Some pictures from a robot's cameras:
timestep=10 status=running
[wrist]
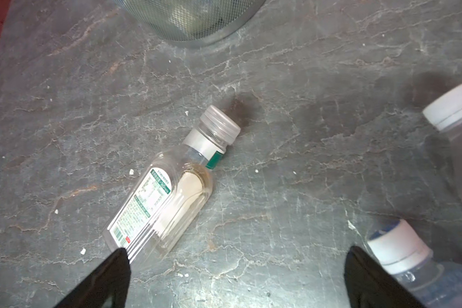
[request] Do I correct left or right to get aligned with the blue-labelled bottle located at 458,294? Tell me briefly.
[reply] The blue-labelled bottle located at 458,294? right.
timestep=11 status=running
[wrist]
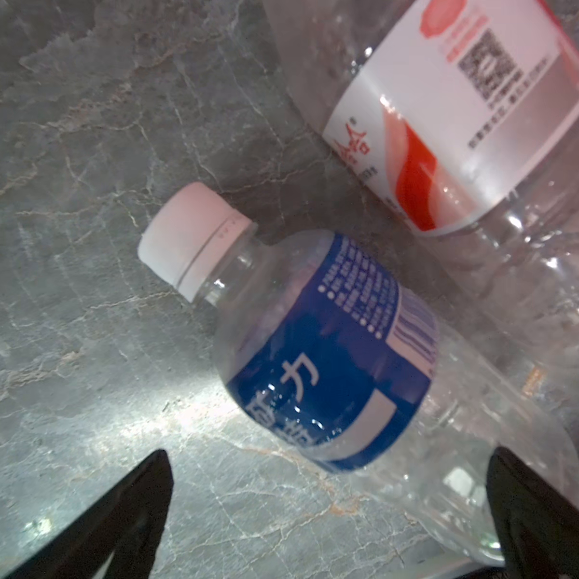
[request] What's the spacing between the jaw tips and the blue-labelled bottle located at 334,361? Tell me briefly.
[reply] roughly 0.033 m
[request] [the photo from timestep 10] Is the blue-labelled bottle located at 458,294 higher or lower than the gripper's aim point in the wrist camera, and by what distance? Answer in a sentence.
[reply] The blue-labelled bottle located at 458,294 is 0.052 m down.
